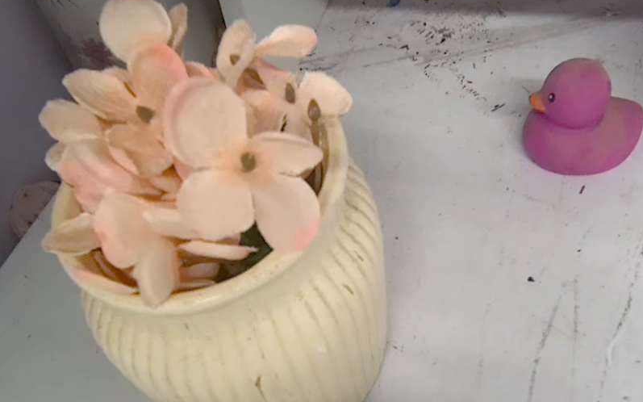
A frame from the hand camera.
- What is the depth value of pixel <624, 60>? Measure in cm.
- 30.5cm.
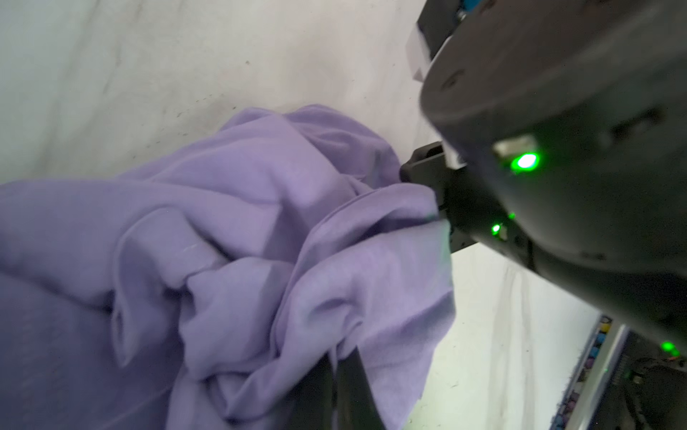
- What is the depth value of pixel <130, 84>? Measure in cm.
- 21.8cm.
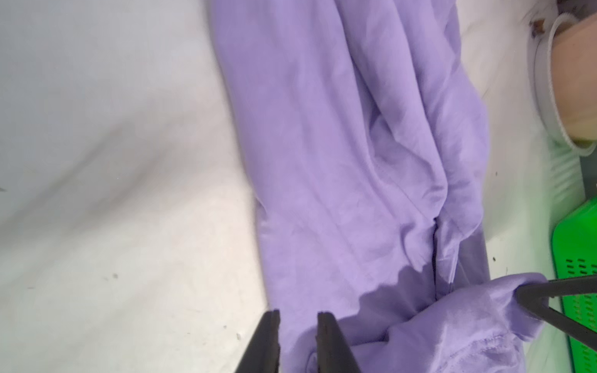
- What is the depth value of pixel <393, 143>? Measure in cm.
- 18.4cm.
